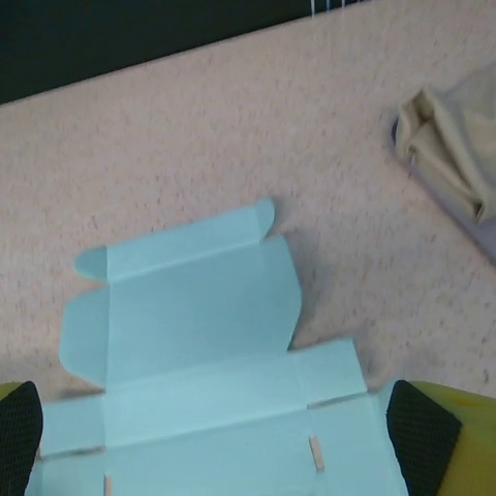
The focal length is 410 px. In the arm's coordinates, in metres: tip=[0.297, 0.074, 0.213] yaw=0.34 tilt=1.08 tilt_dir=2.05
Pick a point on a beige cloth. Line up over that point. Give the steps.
Beige cloth: pixel (469, 136)
Spot straight below the gripper: (295, 480)
Error right in the picture ≈ 0.163 m
Error up in the picture ≈ 0.217 m
Picture right, in the arm's axes = (cos(yaw), sin(yaw)) = (cos(0.34), sin(0.34)) = (0.943, 0.333)
Picture up, in the arm's axes = (-sin(yaw), cos(yaw)) = (-0.333, 0.943)
Move = error right × picture right + error up × picture up = 0.163 × (0.943, 0.333) + 0.217 × (-0.333, 0.943) = (0.081, 0.259) m
Target = tip + move = (0.297, 0.074) + (0.081, 0.259) = (0.378, 0.333) m
Distance to move = √(0.081² + 0.259²) = 0.271 m
Lined up to begin with (within 0.02 m)? 0.271 ≥ 0.02, so no
